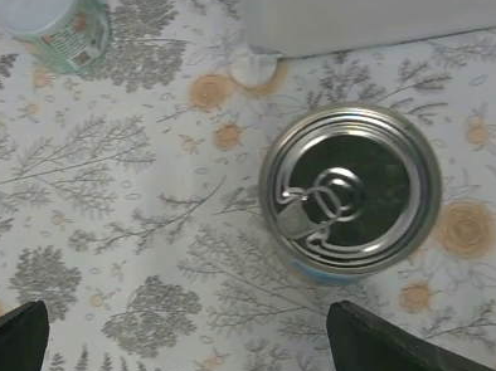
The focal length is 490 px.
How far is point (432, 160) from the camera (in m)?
0.230
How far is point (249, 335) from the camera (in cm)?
34.6
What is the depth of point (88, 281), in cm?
37.5
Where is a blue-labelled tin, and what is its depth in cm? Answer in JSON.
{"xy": [350, 181], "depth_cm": 23.9}
